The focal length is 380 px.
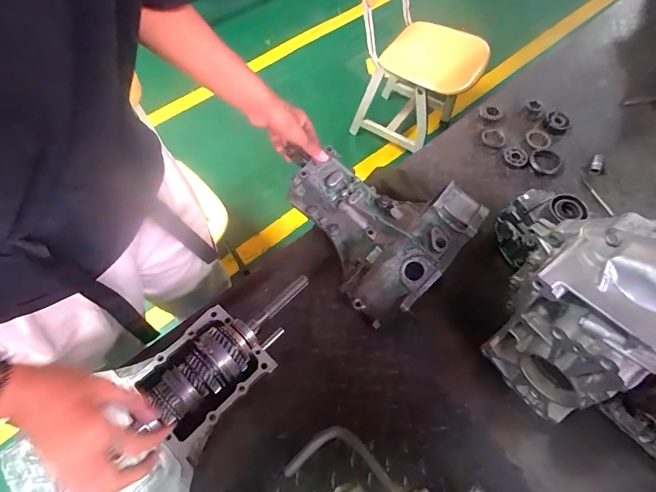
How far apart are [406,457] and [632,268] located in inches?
16.54

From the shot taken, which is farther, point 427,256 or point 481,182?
point 481,182

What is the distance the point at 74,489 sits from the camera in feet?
1.198

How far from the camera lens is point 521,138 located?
909mm

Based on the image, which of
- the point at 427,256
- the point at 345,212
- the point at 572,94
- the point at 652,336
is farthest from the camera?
the point at 572,94

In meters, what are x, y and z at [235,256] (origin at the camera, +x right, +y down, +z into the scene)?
(-0.343, 0.040, 1.401)

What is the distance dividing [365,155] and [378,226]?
1.376 metres

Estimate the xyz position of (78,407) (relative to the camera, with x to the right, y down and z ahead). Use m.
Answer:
(-0.252, 0.163, 0.381)

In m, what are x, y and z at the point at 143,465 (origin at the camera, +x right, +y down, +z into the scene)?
(-0.191, 0.227, 0.389)

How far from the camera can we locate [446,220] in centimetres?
63.8

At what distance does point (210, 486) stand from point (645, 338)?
586mm

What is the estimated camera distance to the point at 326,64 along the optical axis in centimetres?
214.6

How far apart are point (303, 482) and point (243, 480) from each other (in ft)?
0.297

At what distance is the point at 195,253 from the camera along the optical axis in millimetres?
728

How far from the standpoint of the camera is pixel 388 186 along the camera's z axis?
81.1 cm

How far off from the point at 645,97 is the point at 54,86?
4.482ft

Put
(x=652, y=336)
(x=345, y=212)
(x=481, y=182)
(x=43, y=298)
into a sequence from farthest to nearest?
(x=481, y=182), (x=345, y=212), (x=43, y=298), (x=652, y=336)

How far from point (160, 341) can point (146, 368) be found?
44 mm

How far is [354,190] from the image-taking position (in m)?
0.673

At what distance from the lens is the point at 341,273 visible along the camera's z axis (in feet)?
2.349

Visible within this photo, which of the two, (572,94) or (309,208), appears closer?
(309,208)

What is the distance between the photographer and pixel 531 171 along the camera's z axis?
85.8 centimetres

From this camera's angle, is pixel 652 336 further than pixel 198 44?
No
